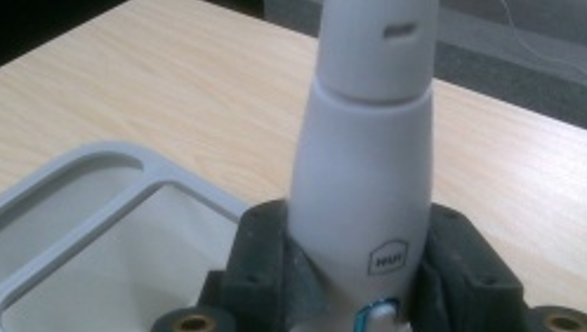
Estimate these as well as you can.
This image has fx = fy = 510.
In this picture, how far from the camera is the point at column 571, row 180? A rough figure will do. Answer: The camera is 31 cm from the point at column 571, row 180.
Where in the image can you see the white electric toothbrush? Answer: column 366, row 161
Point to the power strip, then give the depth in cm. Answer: I can't tell, because I don't see any power strip.
